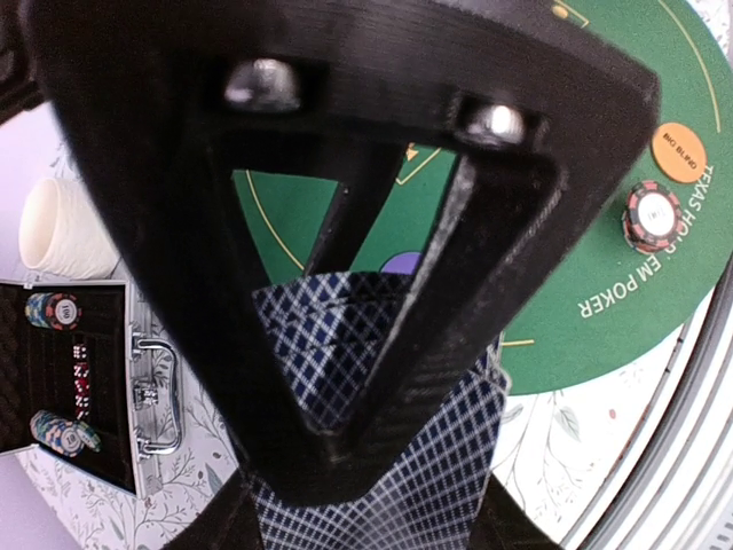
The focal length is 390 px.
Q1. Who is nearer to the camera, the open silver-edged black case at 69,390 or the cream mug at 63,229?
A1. cream mug

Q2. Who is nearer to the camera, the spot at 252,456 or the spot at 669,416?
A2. spot at 252,456

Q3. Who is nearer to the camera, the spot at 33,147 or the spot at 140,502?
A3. spot at 140,502

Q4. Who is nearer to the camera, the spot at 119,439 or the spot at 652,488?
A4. spot at 652,488

